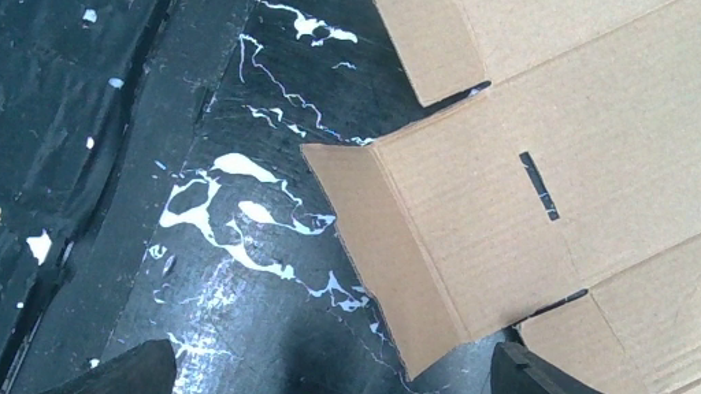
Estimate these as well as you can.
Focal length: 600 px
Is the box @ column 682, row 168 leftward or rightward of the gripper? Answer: The lateral correction needed for the box is to the right.
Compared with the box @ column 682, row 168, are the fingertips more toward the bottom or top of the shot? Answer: The fingertips are nearer the bottom of the shot than the box @ column 682, row 168.
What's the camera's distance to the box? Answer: The camera is separated from the box by 24 cm.
